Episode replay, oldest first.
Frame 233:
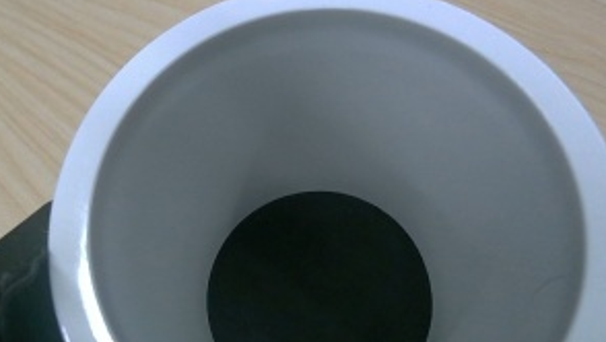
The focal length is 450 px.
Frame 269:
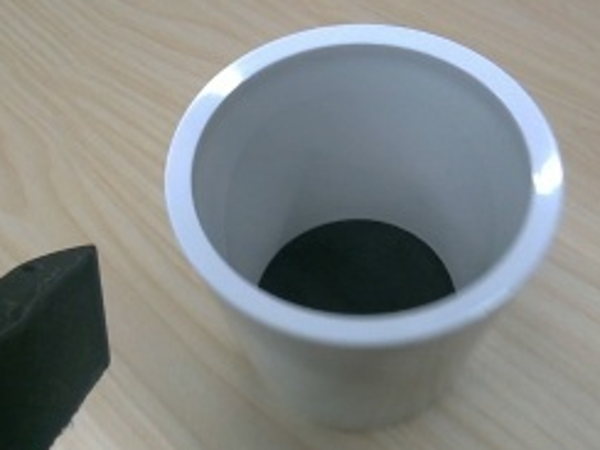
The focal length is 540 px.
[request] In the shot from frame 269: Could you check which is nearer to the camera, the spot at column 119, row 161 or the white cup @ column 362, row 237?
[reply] the white cup @ column 362, row 237
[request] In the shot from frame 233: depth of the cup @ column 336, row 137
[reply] 10.5 centimeters
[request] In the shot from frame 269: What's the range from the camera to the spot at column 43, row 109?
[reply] 26.8 centimeters
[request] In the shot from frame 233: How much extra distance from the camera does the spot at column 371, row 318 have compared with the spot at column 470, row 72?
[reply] 3.5 centimeters
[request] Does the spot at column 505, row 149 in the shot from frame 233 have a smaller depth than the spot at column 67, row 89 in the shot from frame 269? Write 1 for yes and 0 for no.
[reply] 1
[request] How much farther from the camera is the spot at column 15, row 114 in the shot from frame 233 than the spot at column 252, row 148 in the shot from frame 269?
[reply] 4.0 centimeters
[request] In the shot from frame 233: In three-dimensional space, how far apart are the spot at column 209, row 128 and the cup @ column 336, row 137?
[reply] 3.0 centimeters
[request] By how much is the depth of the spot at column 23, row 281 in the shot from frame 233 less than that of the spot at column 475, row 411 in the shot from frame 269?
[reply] 12.0 centimeters
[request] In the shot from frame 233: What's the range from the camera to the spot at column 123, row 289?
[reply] 7.3 centimeters
